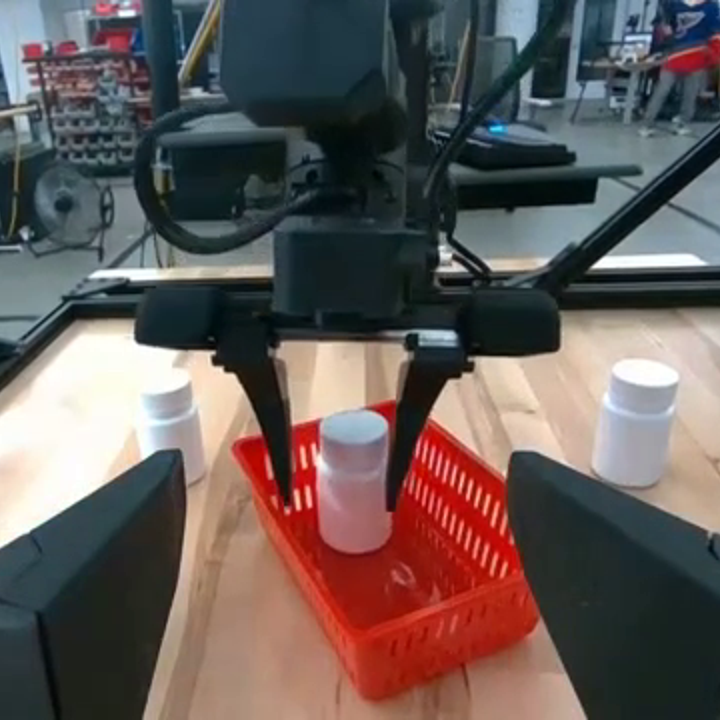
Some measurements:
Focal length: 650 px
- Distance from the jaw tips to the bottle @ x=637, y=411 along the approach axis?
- about 24.5 centimeters
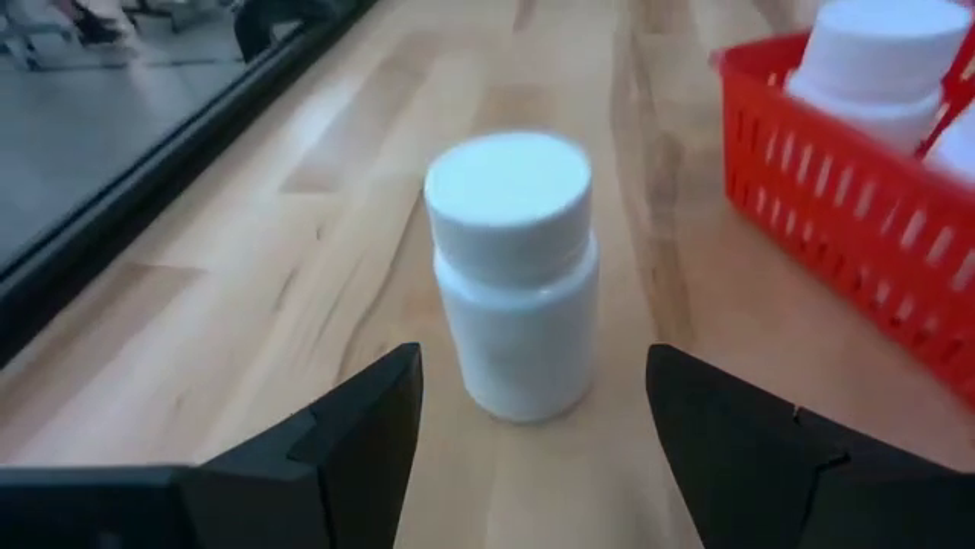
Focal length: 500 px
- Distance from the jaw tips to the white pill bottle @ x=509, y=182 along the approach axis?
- about 0.6 centimeters
